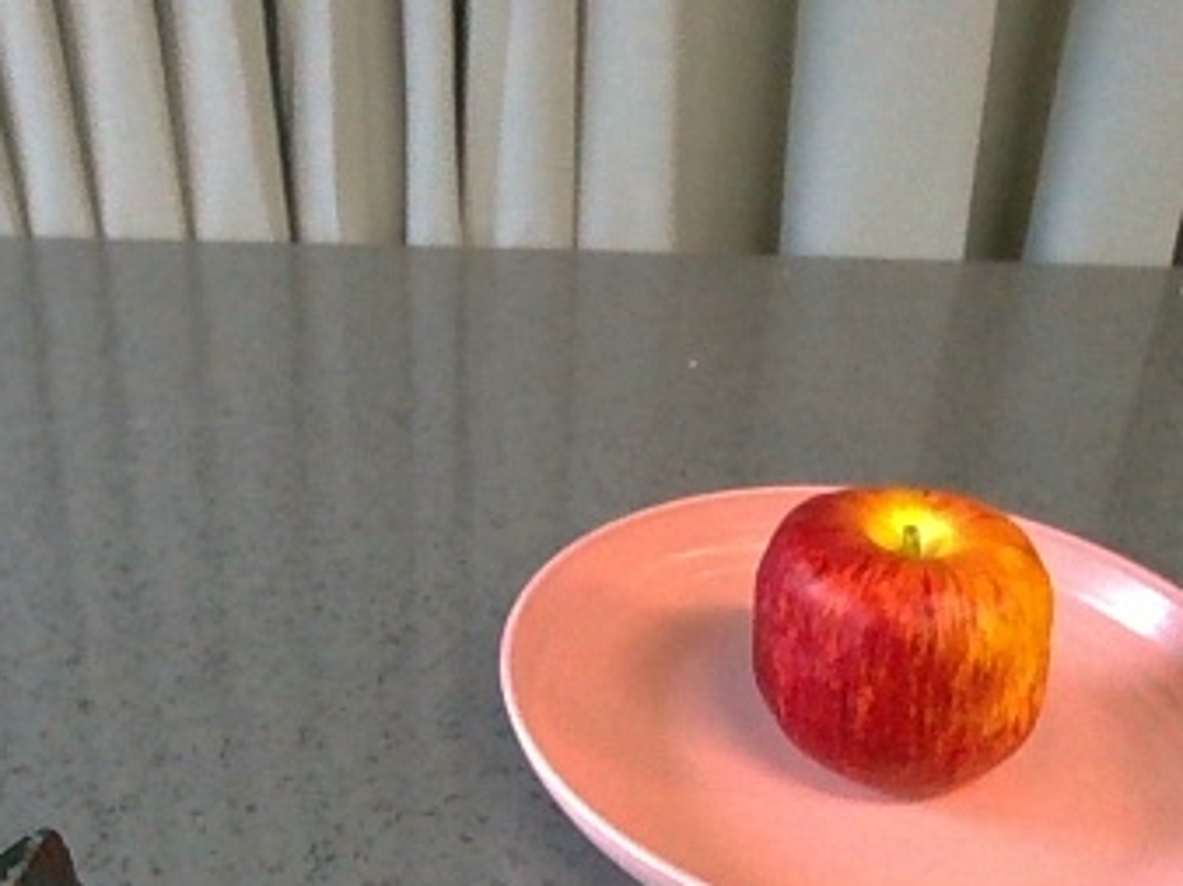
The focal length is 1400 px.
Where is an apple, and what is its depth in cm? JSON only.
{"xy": [904, 635], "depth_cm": 30.5}
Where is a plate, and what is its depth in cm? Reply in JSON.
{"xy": [1149, 817], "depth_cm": 32.7}
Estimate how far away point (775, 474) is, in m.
0.506
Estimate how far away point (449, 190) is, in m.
0.713
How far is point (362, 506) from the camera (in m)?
0.475
